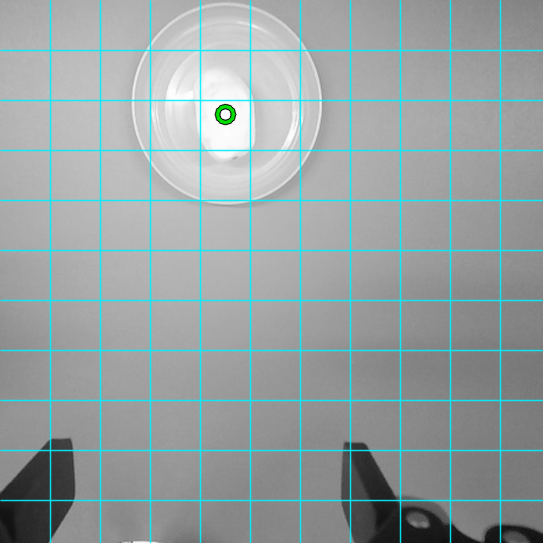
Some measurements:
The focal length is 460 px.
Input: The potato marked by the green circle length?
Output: Roughly 89 mm.
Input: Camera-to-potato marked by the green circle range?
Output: It's about 451 mm away.
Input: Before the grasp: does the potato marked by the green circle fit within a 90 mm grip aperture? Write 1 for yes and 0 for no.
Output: 1
